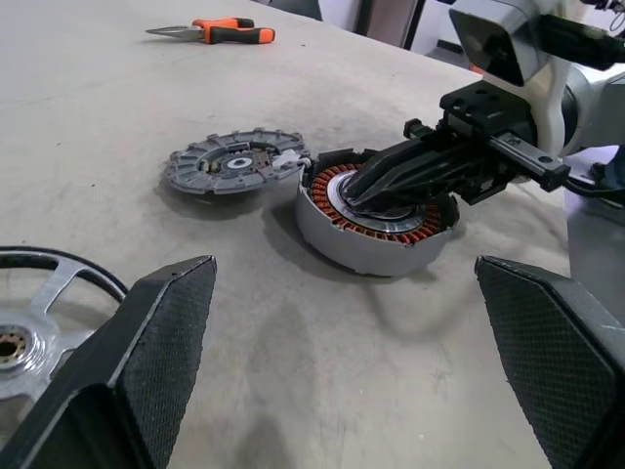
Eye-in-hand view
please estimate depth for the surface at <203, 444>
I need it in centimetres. 13.2 centimetres
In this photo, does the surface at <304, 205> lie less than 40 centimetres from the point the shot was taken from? Yes
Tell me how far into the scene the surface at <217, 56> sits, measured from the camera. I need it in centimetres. 42.2 centimetres
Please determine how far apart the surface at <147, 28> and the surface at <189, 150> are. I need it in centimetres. 30.4 centimetres
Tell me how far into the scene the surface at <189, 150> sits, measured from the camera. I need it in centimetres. 25.3 centimetres
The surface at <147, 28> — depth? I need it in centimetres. 45.6 centimetres
